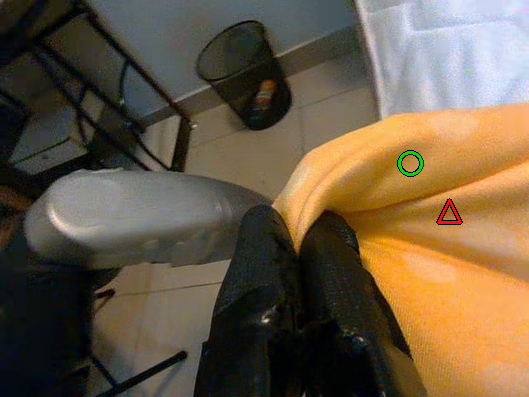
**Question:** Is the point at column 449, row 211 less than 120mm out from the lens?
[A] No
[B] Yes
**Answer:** B

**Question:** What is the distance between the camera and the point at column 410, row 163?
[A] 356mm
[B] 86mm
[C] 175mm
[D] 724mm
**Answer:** B

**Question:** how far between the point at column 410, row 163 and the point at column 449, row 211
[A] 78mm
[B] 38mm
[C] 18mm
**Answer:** C

